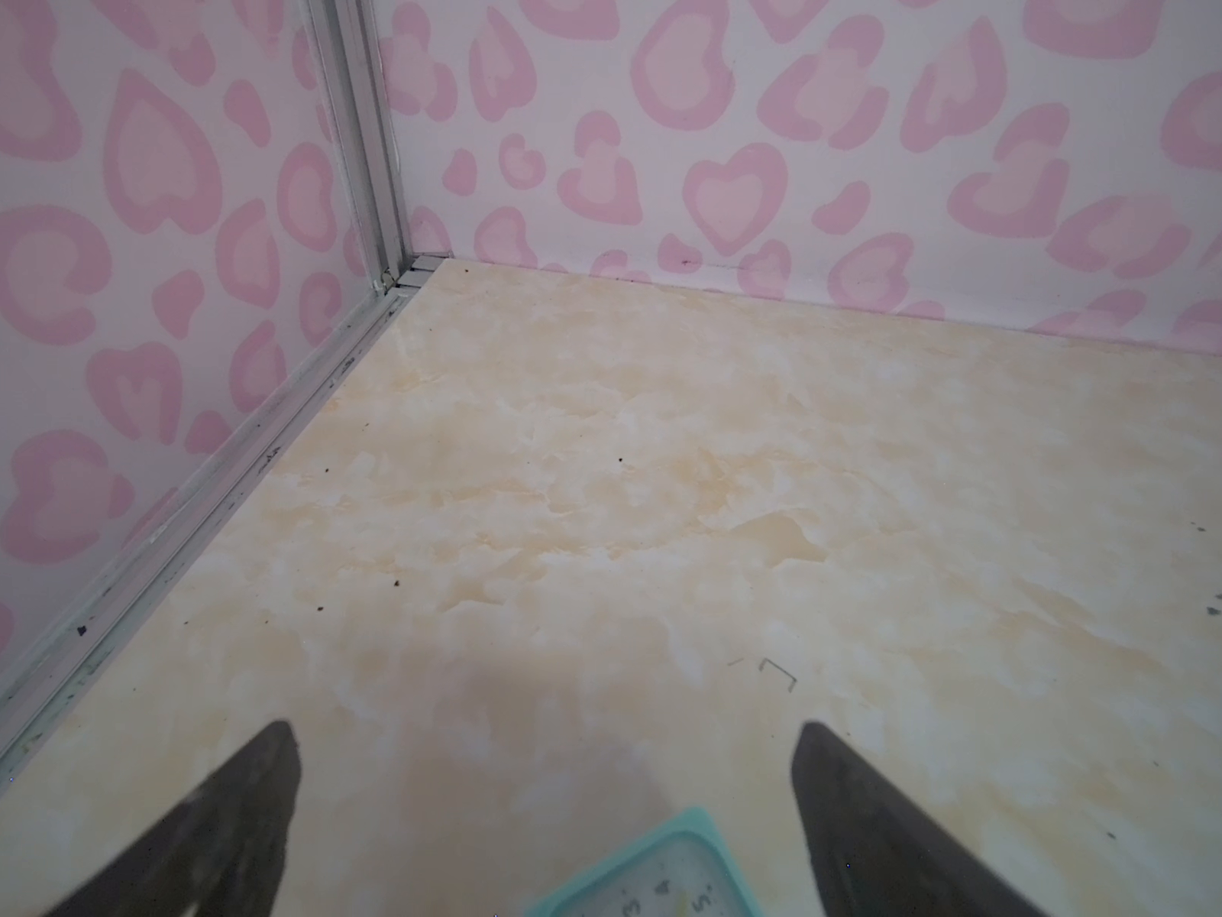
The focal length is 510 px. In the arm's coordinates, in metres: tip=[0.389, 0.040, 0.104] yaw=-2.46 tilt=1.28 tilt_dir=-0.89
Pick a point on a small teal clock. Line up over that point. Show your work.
Small teal clock: at (674, 876)
Where the gripper would land: (538, 871)
Error right in the picture ≈ 0.036 m
Error up in the picture ≈ -0.006 m
Picture right, in the arm's axes = (cos(yaw), sin(yaw)) = (cos(-2.46), sin(-2.46)) = (-0.777, -0.630)
Picture up, in the arm's axes = (-sin(yaw), cos(yaw)) = (0.630, -0.777)
Move = error right × picture right + error up × picture up = 0.036 × (-0.777, -0.630) + (-0.006) × (0.630, -0.777) = (-0.032, -0.018) m
Target = tip + move = (0.389, 0.040) + (-0.032, -0.018) = (0.357, 0.022) m
Length of the move = √((-0.032)² + (-0.018)²) = 0.037 m
Lined up before the move (within 0.02 m)? 0.037 ≥ 0.02, so no
